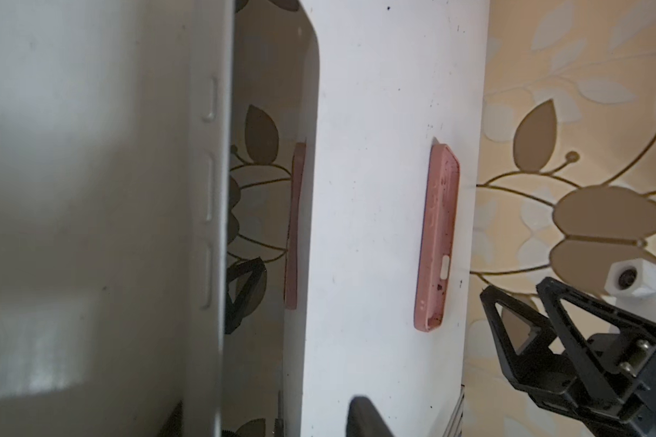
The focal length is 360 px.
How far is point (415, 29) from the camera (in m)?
0.245
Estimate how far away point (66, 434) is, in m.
0.071
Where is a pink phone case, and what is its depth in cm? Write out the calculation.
Position in the image: (442, 183)
Endpoints: (427, 331), (446, 145)
Span in pixels = √((446 − 427)² + (331 − 145)²) = 187 px
Real span ≈ 15.6 cm
Depth = focal length × real span / span in pixels = 360 × 15.6 / 187 = 30.0 cm
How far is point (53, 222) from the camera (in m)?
0.066
